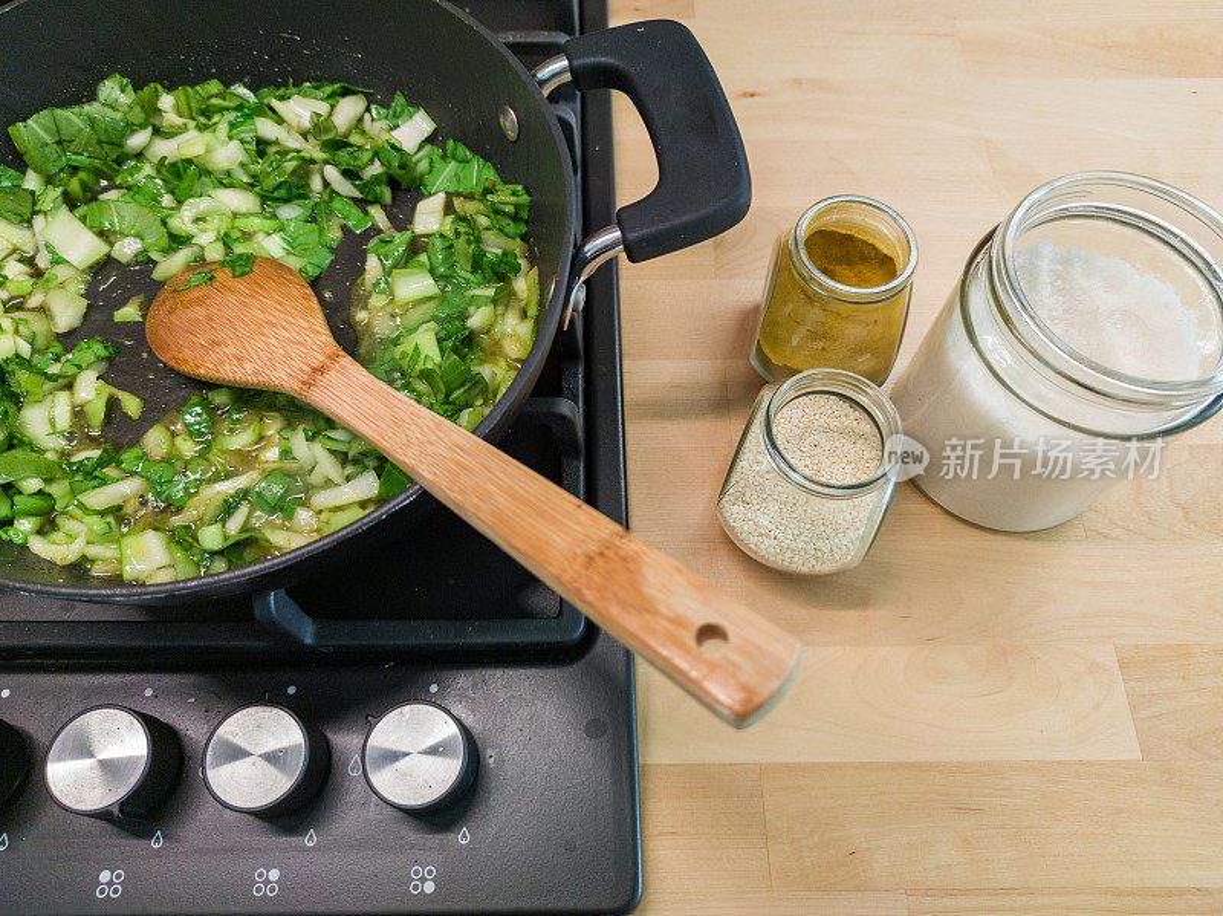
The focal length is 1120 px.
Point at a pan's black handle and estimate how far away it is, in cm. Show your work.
Pixel: (674, 133)
Edge pixels: (632, 23), (705, 237)
Size in the image = √((705 − 632)² + (237 − 23)²) = 226 px
Real size ≈ 9.4 cm
Distance = focal length × real size / size in the image = 1120 × 9.4 / 226 = 46.6 cm
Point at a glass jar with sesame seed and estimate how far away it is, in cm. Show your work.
Pixel: (812, 473)
Edge pixels: (771, 565), (856, 376)
Size in the image = √((856 − 771)² + (565 − 376)²) = 207 px
Real size ≈ 8.8 cm
Distance = focal length × real size / size in the image = 1120 × 8.8 / 207 = 47.6 cm
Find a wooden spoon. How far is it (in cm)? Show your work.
Pixel: (480, 487)
Edge pixels: (173, 280), (783, 693)
Size in the image = √((783 − 173)² + (693 − 280)²) = 737 px
Real size ≈ 24.2 cm
Distance = focal length × real size / size in the image = 1120 × 24.2 / 737 = 36.8 cm
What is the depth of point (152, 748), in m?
0.429
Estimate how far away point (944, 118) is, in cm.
62.7
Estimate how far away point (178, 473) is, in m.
0.511
